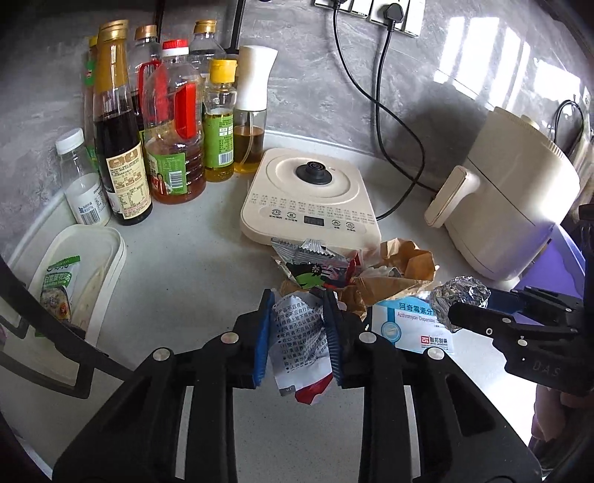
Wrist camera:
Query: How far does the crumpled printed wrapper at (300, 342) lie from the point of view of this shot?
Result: I'd say 10.6 centimeters.
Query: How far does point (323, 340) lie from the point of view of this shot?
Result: I'd say 10.8 centimeters.
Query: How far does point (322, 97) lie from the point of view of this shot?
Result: I'd say 34.0 centimeters.
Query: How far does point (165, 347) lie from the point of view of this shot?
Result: I'd say 15.9 centimeters.
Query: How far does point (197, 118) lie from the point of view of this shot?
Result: I'd say 23.1 centimeters.
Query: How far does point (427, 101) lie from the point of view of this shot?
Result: I'd say 31.4 centimeters.
